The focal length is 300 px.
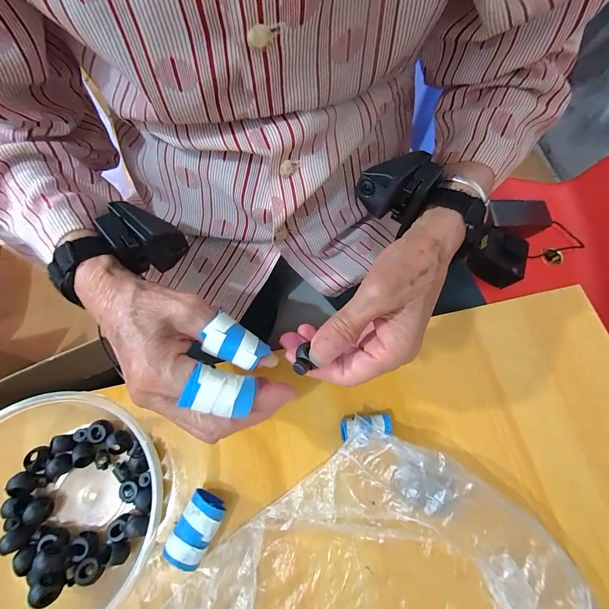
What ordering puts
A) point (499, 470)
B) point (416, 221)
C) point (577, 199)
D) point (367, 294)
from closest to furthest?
1. point (367, 294)
2. point (416, 221)
3. point (499, 470)
4. point (577, 199)

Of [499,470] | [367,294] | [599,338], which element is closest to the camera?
[367,294]

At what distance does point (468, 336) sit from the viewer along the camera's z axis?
29.2 cm

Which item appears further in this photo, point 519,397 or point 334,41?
point 519,397

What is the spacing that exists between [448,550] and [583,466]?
144mm

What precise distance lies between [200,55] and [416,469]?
0.300m

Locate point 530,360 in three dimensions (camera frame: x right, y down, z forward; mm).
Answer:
(219, 55, 289)

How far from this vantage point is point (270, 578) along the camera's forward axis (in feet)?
0.721

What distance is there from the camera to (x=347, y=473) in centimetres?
23.4

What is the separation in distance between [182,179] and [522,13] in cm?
26.7

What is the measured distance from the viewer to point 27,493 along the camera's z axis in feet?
0.724

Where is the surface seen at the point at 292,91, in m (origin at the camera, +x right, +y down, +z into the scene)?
(-0.008, -0.143, 0.200)

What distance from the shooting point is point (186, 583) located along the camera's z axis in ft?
0.690

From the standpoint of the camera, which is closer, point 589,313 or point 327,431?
point 327,431

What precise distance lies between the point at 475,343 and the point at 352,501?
0.599ft

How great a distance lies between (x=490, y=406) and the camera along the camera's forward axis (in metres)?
0.270

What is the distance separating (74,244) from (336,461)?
0.808ft

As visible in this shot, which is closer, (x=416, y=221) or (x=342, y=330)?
(x=342, y=330)

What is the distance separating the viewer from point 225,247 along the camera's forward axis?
328mm

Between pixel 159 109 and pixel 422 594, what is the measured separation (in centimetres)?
38.6

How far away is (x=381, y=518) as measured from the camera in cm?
22.7

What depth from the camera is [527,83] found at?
0.741ft

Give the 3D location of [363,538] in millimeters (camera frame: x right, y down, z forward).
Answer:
(45, 180, 230)
